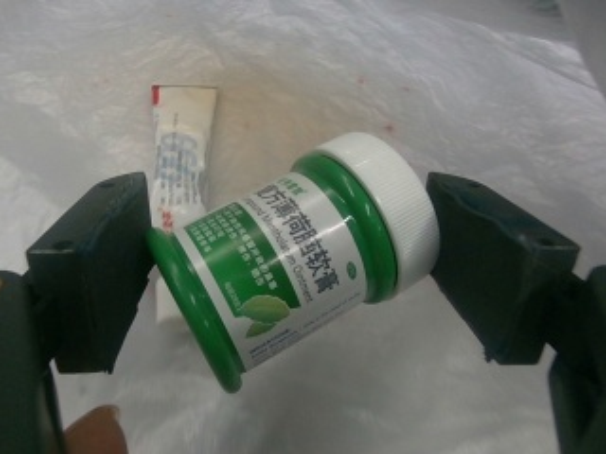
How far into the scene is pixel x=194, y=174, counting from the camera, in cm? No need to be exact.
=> 16
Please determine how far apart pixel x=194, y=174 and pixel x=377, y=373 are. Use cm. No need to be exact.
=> 10
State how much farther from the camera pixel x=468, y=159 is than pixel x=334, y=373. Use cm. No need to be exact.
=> 7
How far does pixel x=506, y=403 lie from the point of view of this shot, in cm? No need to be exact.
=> 15
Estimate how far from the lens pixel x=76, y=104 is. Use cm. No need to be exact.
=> 19
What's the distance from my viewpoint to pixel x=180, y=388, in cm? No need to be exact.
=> 13
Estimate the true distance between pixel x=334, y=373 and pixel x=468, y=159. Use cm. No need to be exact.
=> 13
